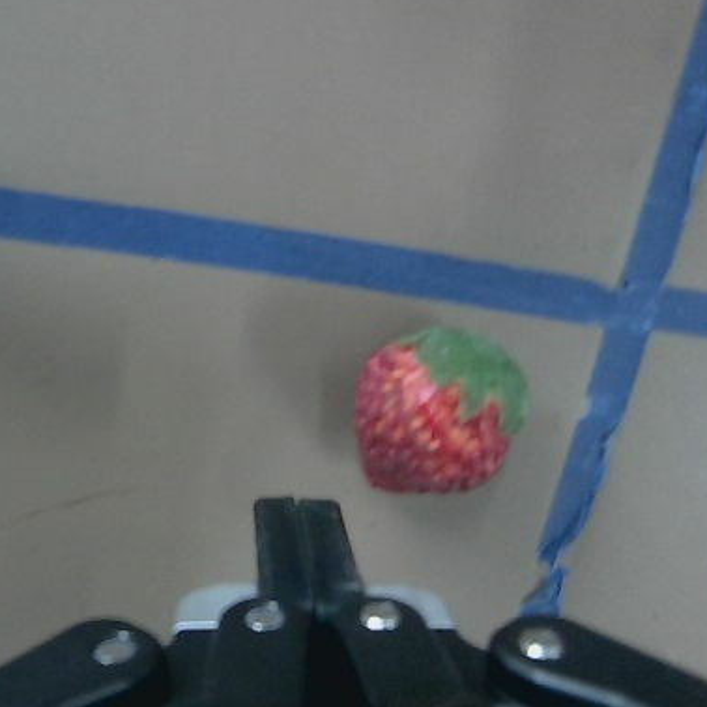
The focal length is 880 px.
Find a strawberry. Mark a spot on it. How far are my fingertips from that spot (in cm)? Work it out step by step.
Where the fingertips would meet: at (298, 558), depth ≈ 15.9 cm
Strawberry: at (442, 395), depth ≈ 16.5 cm
Forward = object depth − fingertip depth = 16.5 − 15.9 = 0.6 cm
Right of the fingertips ≈ 2.8 cm
Down from the fingertips ≈ -2.9 cm
Total distance = √(forward² + right² + down²) = √(0.6² + 2.8² + (-2.9)²) = 4.1 cm
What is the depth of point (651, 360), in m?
0.19
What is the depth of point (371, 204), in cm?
17.4
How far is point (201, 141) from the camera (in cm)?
16.9
